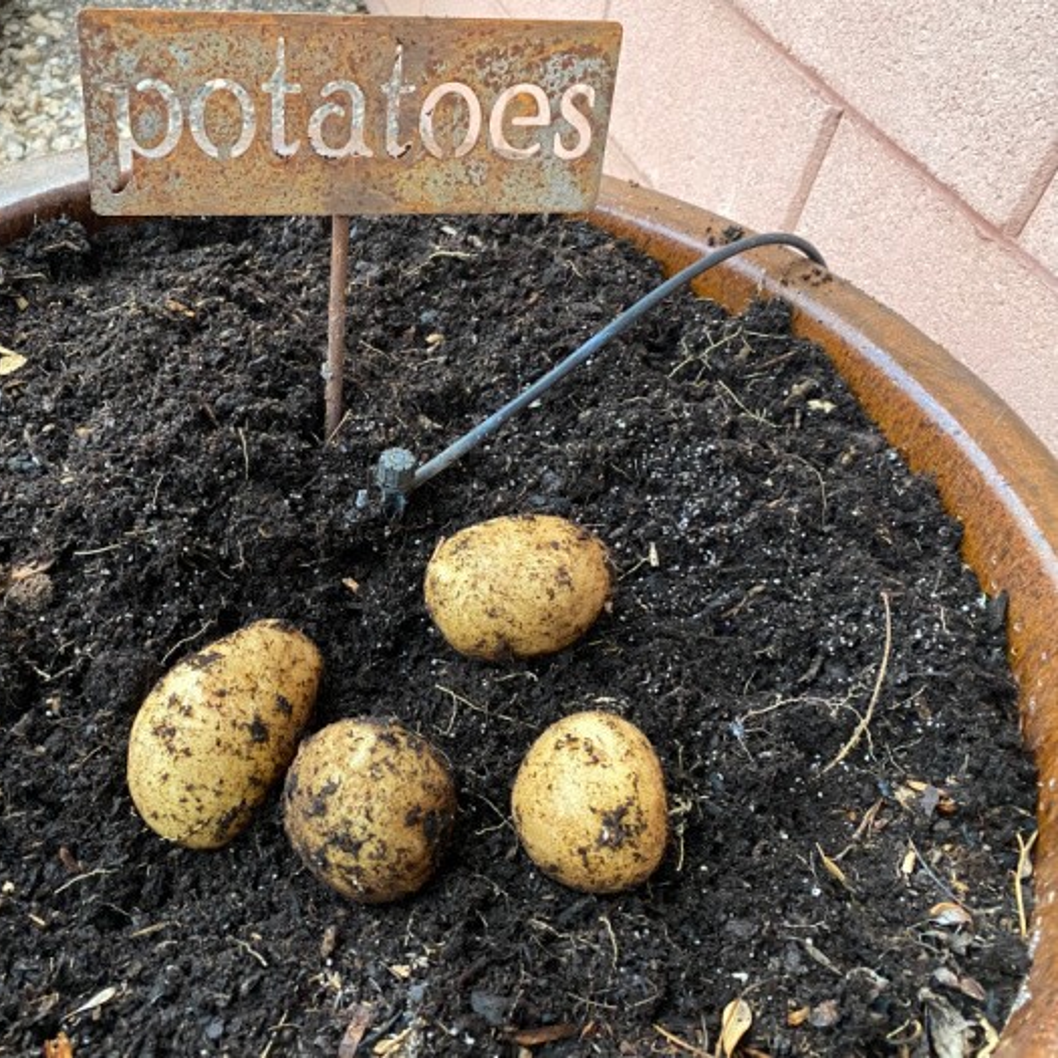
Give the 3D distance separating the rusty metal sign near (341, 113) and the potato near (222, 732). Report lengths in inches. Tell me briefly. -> 9.3 inches or so.
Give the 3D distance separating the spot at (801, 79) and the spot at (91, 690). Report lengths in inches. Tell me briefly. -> 21.8 inches or so.
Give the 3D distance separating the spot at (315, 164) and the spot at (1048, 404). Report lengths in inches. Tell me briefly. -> 15.7 inches or so.
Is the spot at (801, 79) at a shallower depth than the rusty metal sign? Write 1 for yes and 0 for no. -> 0
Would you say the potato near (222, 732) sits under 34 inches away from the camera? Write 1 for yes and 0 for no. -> 1
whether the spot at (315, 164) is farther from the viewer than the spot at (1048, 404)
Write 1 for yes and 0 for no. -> 0
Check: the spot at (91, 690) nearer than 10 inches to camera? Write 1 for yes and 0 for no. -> 0
